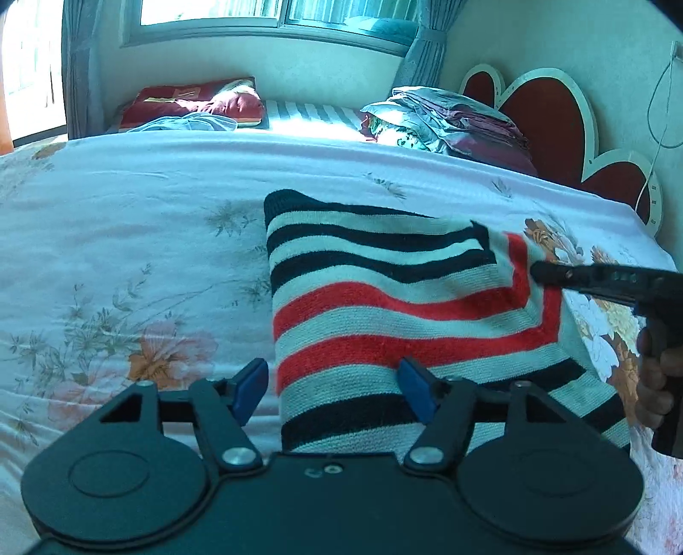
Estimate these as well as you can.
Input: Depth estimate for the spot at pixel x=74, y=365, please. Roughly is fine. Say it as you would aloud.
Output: Sixteen centimetres
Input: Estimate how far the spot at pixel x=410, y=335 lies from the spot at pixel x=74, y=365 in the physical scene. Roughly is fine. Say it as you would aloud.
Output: Twenty-two centimetres
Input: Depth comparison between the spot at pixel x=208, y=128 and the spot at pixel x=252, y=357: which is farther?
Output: The spot at pixel x=208, y=128
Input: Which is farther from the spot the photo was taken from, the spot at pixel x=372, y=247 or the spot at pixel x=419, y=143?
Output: The spot at pixel x=419, y=143
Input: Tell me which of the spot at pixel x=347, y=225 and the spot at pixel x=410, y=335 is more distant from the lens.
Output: The spot at pixel x=347, y=225
